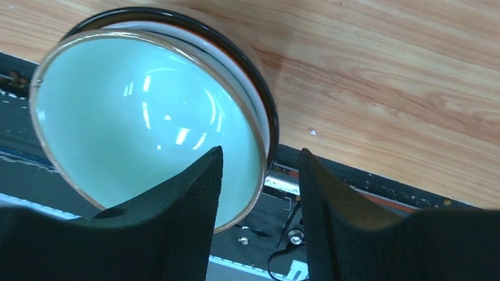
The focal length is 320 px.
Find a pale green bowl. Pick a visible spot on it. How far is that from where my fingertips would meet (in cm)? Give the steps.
Where the fingertips would meet: at (259, 153), depth ≈ 14.9 cm
Pale green bowl: at (136, 107), depth ≈ 18.4 cm
Ahead = object depth - fingertip depth = 18.4 - 14.9 = 3.5 cm
Right of the fingertips ≈ -7.2 cm
Down from the fingertips ≈ -2.2 cm
Distance = √(ahead² + right² + down²) = √(3.5² + (-7.2)² + (-2.2)²) = 8.3 cm
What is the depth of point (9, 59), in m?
0.24
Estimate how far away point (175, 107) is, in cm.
18.5
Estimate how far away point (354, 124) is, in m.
0.24
